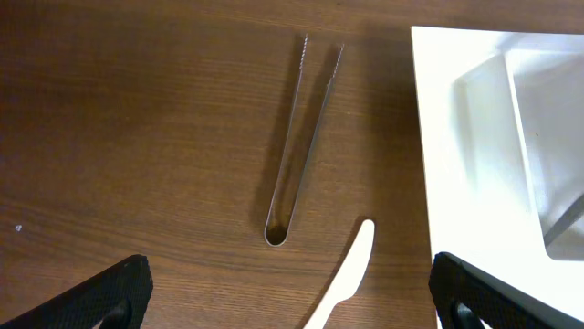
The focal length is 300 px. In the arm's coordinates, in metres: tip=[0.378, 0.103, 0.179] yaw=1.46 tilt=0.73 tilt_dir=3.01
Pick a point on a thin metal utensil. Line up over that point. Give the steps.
Thin metal utensil: pixel (275, 232)
Spot straight below the gripper: (286, 255)
Gap right in the picture ≈ -0.011 m
Gap up in the picture ≈ 0.022 m
Picture right, in the arm's axes = (cos(yaw), sin(yaw)) = (cos(1.46), sin(1.46)) = (0.111, 0.994)
Picture up, in the arm's axes = (-sin(yaw), cos(yaw)) = (-0.994, 0.111)
Move = gap right × picture right + gap up × picture up = -0.011 × (0.111, 0.994) + 0.022 × (-0.994, 0.111) = (-0.023, -0.008) m
New position = tip + move = (0.378, 0.103) + (-0.023, -0.008) = (0.355, 0.095) m
Distance to move = √((-0.023)² + (-0.008)²) = 0.024 m
Lined up already (within 0.02 m)? 0.024 ≥ 0.02, so no
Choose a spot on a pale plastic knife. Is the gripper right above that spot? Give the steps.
Pale plastic knife: pixel (341, 291)
Spot straight below the gripper: (286, 255)
Gap right in the picture ≈ 0.052 m
Gap up in the picture ≈ -0.030 m
Picture right, in the arm's axes = (cos(yaw), sin(yaw)) = (cos(1.46), sin(1.46)) = (0.111, 0.994)
Picture up, in the arm's axes = (-sin(yaw), cos(yaw)) = (-0.994, 0.111)
Move = gap right × picture right + gap up × picture up = 0.052 × (0.111, 0.994) + (-0.030) × (-0.994, 0.111) = (0.036, 0.048) m
New position = tip + move = (0.378, 0.103) + (0.036, 0.048) = (0.414, 0.151) m
Distance to move = √(0.036² + 0.048²) = 0.060 m
Lined up (within 0.02 m)? 0.060 ≥ 0.02, so no
